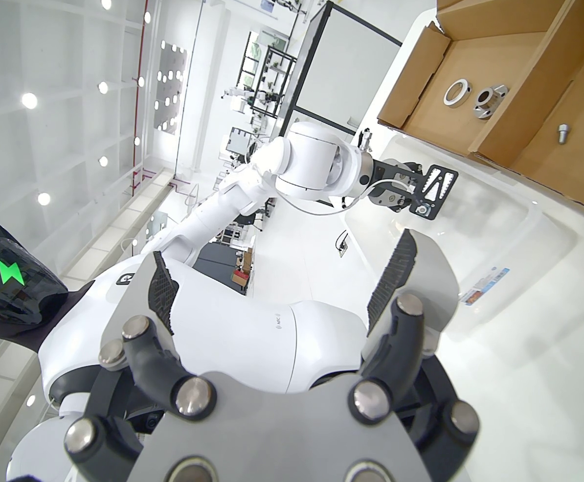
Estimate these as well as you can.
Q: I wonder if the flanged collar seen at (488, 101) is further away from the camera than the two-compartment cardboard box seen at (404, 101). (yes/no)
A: no
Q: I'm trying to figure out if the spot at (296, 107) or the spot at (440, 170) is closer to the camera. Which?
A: spot at (440, 170)
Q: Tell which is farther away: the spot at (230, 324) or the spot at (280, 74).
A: spot at (280, 74)
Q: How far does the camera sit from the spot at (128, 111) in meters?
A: 5.674
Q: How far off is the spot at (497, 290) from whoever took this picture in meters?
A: 0.299
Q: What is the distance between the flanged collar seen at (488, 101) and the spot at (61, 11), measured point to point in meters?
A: 6.314
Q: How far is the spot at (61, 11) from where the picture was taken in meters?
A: 3.300
